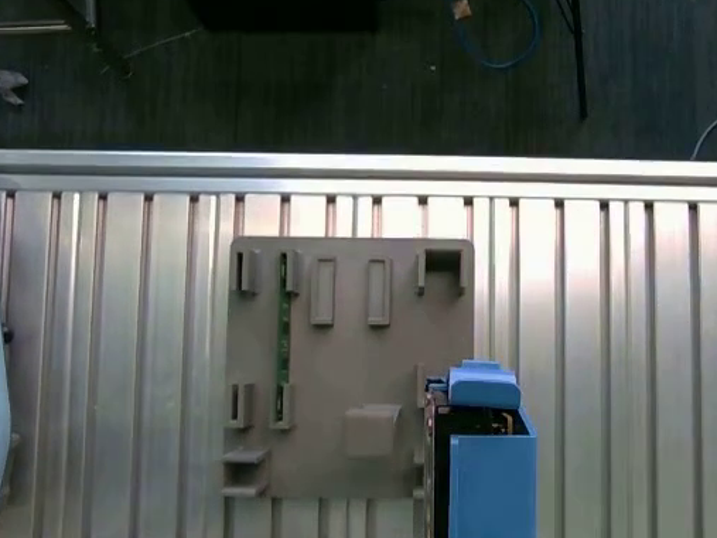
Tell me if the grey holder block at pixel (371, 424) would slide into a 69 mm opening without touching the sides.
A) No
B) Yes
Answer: B)
